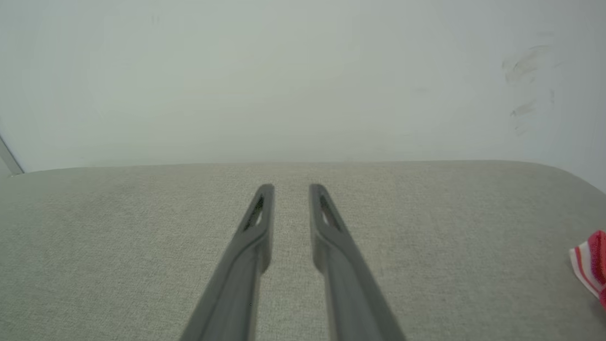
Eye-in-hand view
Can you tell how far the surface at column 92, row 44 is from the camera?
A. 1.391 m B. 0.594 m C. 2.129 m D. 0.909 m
B. 0.594 m
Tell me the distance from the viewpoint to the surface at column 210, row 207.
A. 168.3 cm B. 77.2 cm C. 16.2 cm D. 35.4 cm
D. 35.4 cm
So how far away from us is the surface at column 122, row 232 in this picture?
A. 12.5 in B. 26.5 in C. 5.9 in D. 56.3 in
A. 12.5 in
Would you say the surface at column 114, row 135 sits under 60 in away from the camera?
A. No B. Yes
B. Yes
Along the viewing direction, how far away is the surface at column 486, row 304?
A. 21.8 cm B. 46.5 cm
A. 21.8 cm
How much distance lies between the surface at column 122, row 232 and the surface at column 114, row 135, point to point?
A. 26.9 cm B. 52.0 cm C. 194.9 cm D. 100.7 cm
B. 52.0 cm
